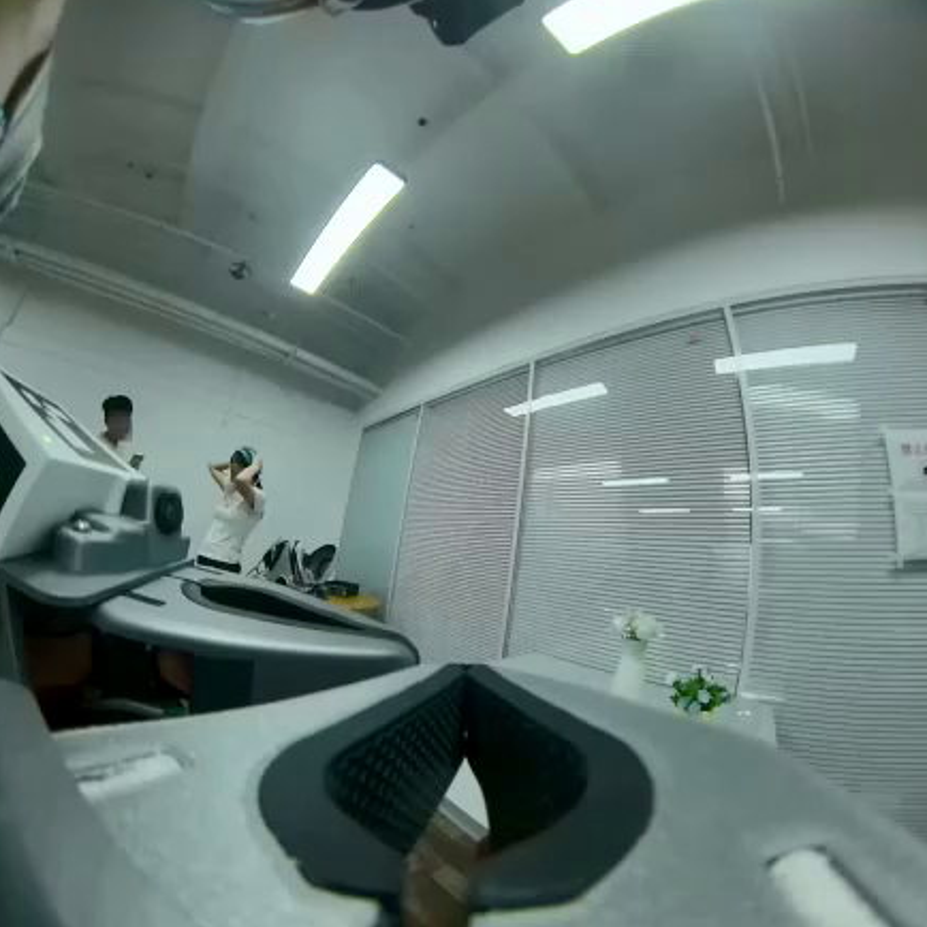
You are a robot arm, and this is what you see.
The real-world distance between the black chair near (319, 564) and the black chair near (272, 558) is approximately 36 cm.
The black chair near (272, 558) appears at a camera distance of 206 cm.
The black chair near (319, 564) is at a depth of 232 cm.
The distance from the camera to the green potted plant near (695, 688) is 66 cm.
